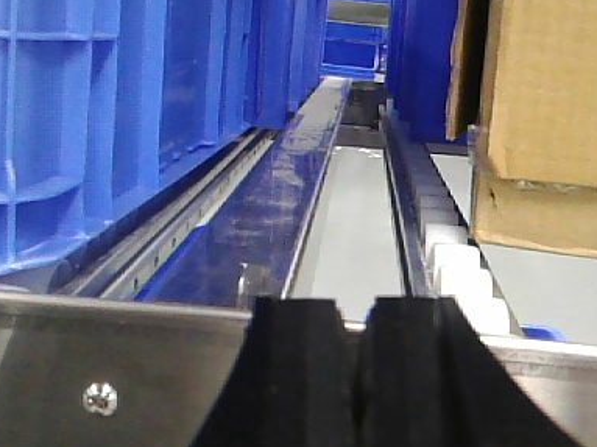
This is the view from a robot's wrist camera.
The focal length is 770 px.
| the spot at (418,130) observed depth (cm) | 68.8 |
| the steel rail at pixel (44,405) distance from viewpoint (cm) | 20.4 |
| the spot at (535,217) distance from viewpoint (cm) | 36.8 |
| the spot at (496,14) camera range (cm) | 34.4 |
